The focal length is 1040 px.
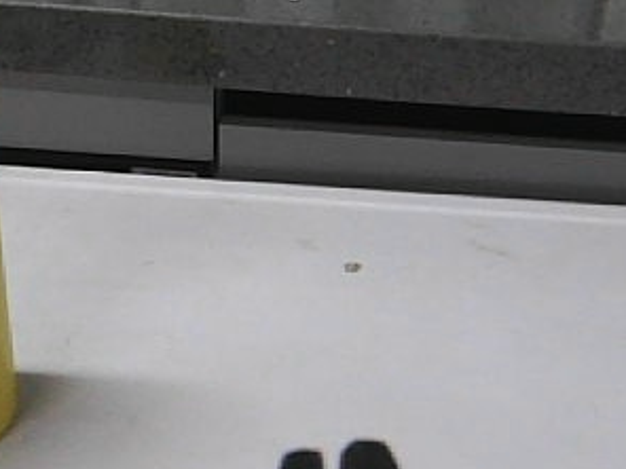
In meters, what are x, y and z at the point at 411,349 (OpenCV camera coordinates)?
(0.043, 0.050, 0.450)

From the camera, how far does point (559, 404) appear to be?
418 millimetres

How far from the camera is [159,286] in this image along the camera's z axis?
48.8 centimetres

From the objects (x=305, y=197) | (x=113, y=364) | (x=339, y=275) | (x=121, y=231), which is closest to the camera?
(x=113, y=364)

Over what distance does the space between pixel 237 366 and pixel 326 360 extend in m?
0.038

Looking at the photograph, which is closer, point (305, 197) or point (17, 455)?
point (17, 455)

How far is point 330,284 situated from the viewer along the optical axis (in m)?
0.496

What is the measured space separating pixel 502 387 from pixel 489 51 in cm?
19.6

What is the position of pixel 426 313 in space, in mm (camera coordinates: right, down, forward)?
(52, 36, 476)

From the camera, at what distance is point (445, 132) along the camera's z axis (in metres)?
0.591

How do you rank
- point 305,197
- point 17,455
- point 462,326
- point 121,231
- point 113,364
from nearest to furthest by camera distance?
point 17,455
point 113,364
point 462,326
point 121,231
point 305,197

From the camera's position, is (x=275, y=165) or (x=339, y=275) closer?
(x=339, y=275)

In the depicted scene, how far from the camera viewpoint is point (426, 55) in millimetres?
545

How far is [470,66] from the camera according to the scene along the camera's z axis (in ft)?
1.793

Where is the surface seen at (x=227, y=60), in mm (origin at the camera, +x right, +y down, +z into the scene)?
(-46, -93, 556)

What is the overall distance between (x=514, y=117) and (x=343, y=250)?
14.5 centimetres

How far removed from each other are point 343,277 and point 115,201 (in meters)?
0.142

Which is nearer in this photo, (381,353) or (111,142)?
(381,353)

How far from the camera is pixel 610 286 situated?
19.82 inches

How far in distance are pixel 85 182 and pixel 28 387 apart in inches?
7.62

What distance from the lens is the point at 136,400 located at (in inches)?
16.16

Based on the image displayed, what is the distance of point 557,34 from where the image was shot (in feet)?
1.802

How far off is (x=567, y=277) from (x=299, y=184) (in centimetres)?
16.7
